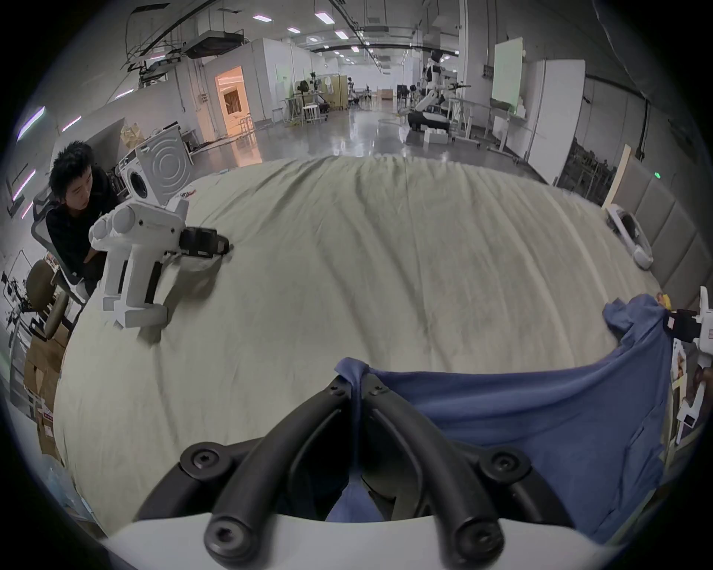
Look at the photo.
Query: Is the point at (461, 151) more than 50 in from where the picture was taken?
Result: yes
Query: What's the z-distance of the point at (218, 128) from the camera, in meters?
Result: 4.314
